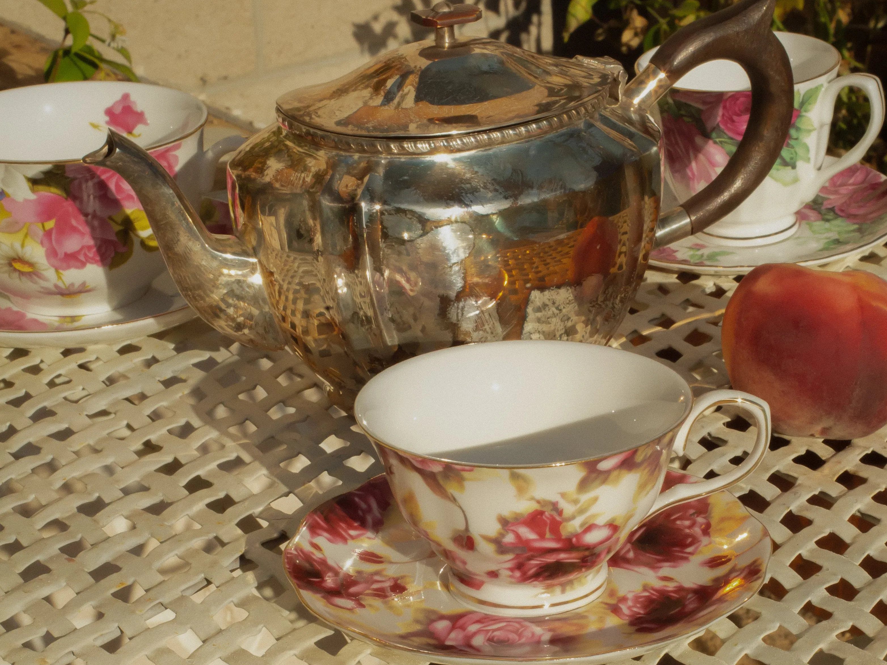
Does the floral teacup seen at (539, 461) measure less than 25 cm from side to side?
Yep.
